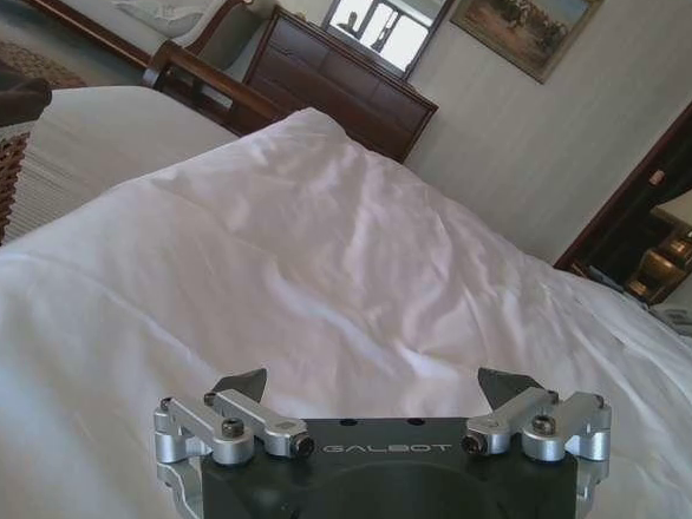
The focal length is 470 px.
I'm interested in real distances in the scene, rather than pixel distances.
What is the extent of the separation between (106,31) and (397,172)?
2.234m

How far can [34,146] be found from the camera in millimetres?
796

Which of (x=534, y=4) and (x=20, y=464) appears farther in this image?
(x=534, y=4)

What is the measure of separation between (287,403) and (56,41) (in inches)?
132.68

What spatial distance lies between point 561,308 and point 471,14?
2683 mm

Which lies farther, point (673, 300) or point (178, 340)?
point (673, 300)

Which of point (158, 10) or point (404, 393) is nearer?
point (404, 393)

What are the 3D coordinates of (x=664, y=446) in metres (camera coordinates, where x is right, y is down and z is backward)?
(0.488, 0.287, -0.699)

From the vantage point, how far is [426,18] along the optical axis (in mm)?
3165

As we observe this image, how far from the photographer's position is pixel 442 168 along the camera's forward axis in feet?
11.627

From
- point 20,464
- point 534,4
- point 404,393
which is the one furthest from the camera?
point 534,4

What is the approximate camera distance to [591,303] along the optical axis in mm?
1436

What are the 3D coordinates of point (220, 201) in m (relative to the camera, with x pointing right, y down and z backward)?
(-0.141, -0.065, -0.522)

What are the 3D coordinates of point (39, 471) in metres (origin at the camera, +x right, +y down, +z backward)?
(-0.131, 0.091, -0.196)

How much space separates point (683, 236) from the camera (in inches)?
93.26

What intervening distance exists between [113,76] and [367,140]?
1.634 meters

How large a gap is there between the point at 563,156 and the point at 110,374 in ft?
12.265

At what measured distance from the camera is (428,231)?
0.968m

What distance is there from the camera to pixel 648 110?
330.1cm

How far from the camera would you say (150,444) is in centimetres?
23.8

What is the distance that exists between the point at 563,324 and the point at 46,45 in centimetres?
312.5

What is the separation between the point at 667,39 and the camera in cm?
314.2

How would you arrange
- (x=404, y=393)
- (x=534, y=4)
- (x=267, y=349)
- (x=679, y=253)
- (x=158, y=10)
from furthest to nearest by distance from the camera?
(x=534, y=4), (x=158, y=10), (x=679, y=253), (x=404, y=393), (x=267, y=349)
